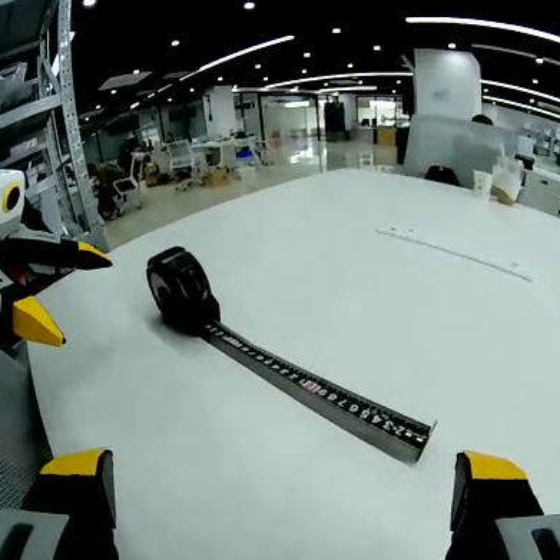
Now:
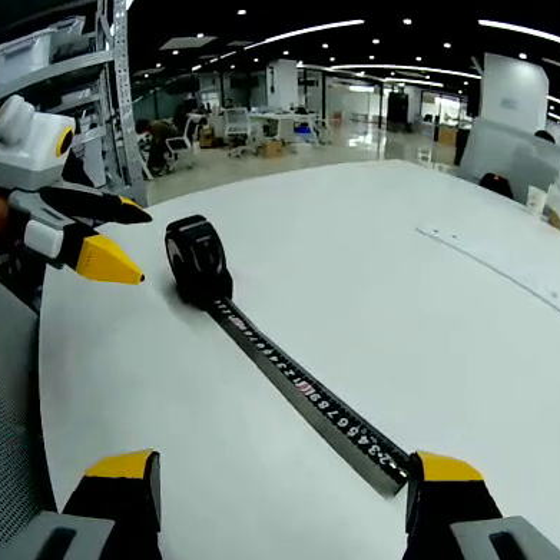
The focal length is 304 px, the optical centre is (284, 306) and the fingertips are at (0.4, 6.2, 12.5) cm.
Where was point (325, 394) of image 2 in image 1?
[331, 388]
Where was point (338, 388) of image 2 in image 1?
[340, 381]
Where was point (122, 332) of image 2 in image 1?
[116, 367]
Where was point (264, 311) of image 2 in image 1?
[256, 328]
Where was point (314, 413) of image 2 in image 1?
[324, 405]
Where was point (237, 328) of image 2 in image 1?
[232, 346]
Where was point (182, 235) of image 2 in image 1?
[166, 267]
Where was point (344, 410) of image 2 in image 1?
[351, 397]
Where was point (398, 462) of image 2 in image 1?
[413, 430]
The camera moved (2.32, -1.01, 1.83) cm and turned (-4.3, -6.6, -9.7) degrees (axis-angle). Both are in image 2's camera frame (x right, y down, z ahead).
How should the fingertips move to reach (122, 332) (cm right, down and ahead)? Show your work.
In image 1: (116, 367)
Lens distortion: too large to triangulate
Depth by eye ≈ 28.5 cm
Right of the camera ≈ -16.9 cm
Down from the camera ≈ 2.8 cm
From the fingertips = (right, down, depth) - fingertips = (-16.9, 2.8, 28.5) - (0.4, 6.2, 12.5) = (-17.3, -3.4, 16.0) cm
Would the fingertips close on that exact spot? no
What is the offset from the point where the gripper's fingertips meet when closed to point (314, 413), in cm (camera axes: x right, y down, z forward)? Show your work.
In image 1: (324, 405)
Lens distortion: small
Corrected for the turn = (324, 405) rotated by (4.3, 6.6, 9.7) degrees = (343, 390)
Shift in x = 343 - 314 = 29 px
Pixels from centre = 343 - 284 = 59 px
Depth = (focal length * move right - pixels from centre * move ahead) / shift = (304 * 2.32 - 59 * 1.83) / 29 = (705.28 - 107.97) / 29 = 597.31 / 29 = 20.6 cm
Right of the camera ≈ 2.1 cm
Down from the camera ≈ 7.6 cm
From the fingertips = (right, down, depth) - fingertips = (2.1, 7.6, 20.6) - (0.4, 6.2, 12.5) = (1.7, 1.4, 8.1) cm
Would the fingertips close on that exact spot? no
